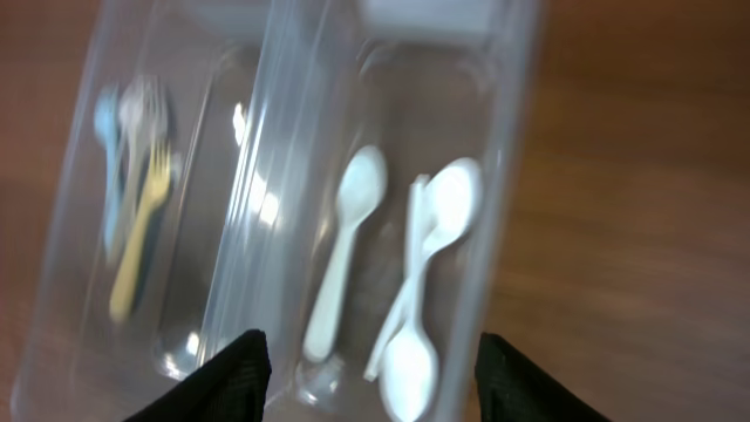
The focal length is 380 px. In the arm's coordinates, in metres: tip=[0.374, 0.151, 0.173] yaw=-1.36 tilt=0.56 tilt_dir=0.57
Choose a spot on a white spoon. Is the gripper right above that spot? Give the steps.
White spoon: at (366, 177)
Going straight down, the gripper lands at: (427, 279)
Error right in the picture: about -0.046 m
Error up in the picture: about 0.076 m
Picture right, in the arm's axes = (cos(yaw), sin(yaw)) = (cos(-1.36), sin(-1.36)) = (0.209, -0.978)
Picture up, in the arm's axes = (-sin(yaw), cos(yaw)) = (0.978, 0.209)
Move = error right * picture right + error up * picture up = -0.046 * (0.209, -0.978) + 0.076 * (0.978, 0.209) = (0.065, 0.061) m
Goal = tip + move = (0.374, 0.151) + (0.065, 0.061) = (0.439, 0.212) m
Distance to move = sqrt(0.065^2 + 0.061^2) = 0.089 m
Lined up (within 0.02 m)? 0.089 >= 0.02, so no
